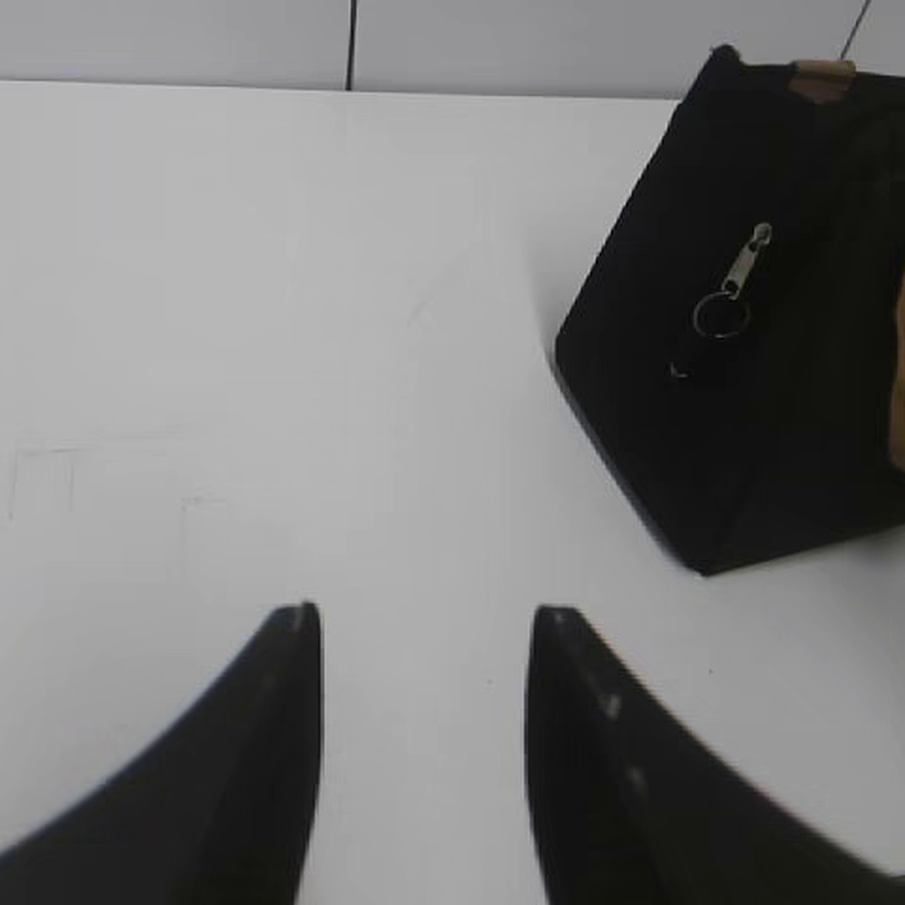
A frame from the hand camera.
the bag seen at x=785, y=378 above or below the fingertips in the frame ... above
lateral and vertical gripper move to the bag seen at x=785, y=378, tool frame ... 143 millimeters right, 42 millimeters down
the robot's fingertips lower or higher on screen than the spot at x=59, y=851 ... higher
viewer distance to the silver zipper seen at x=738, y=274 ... 377 millimeters
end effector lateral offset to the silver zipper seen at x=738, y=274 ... 129 millimeters right
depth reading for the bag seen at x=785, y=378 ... 363 millimeters
